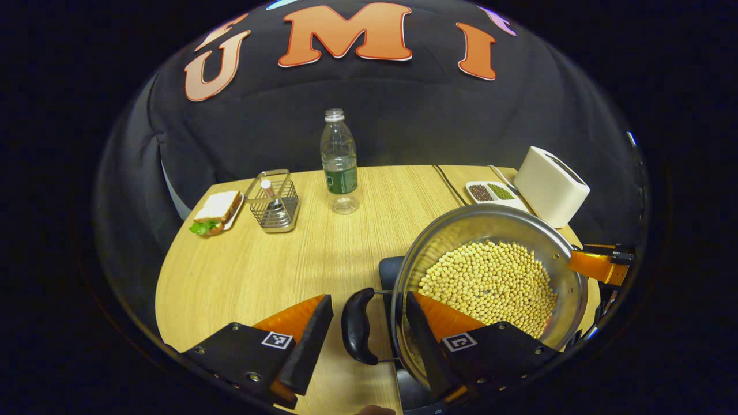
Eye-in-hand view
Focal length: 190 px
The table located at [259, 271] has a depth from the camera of 25.0 cm.
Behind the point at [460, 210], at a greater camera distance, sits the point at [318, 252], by 8.3 cm.
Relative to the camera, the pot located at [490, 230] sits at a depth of 21.6 cm.
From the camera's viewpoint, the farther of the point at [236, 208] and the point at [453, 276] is the point at [236, 208].
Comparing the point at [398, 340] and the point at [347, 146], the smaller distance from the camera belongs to the point at [398, 340].
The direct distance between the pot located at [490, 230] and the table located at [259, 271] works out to 35.9 cm.
